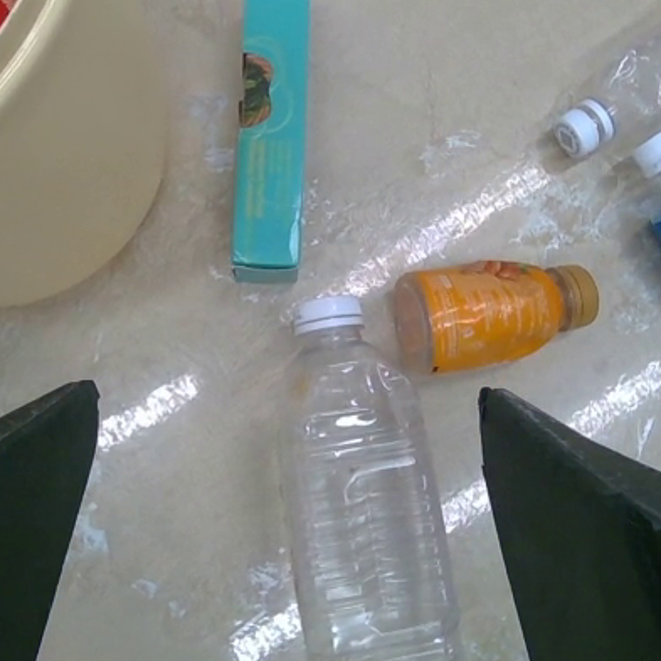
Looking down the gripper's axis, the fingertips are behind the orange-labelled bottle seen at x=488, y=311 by 15.4 cm.
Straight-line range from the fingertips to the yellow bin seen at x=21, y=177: 15.0 cm.
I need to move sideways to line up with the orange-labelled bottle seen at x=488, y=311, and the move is 10.2 cm to the right.
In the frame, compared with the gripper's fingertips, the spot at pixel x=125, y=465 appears lower.
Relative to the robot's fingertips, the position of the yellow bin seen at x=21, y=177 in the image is higher.
